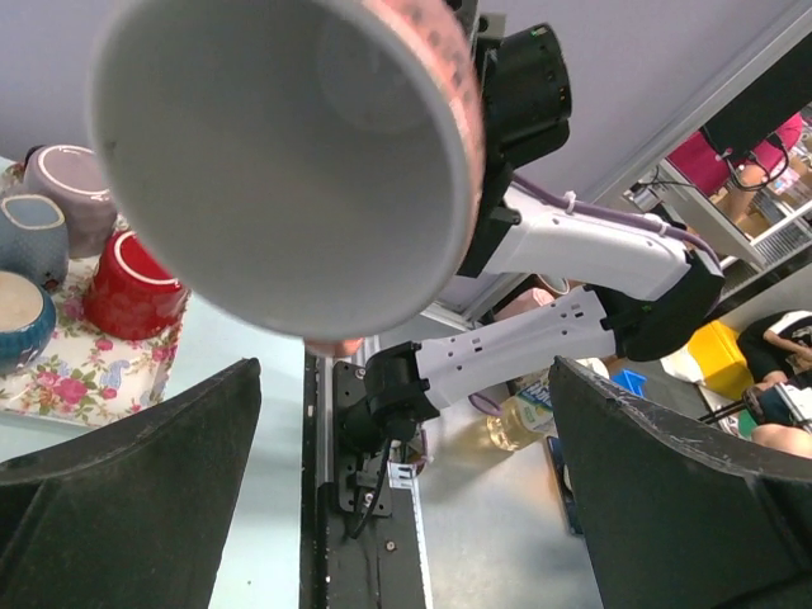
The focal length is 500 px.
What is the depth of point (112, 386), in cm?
47.5
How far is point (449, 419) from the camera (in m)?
0.736
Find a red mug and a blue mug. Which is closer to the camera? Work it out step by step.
Red mug: at (133, 298), depth ≈ 47.4 cm
Blue mug: at (29, 311), depth ≈ 41.0 cm
Comparison: 41.0 < 47.4
Closer: blue mug
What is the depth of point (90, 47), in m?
0.540
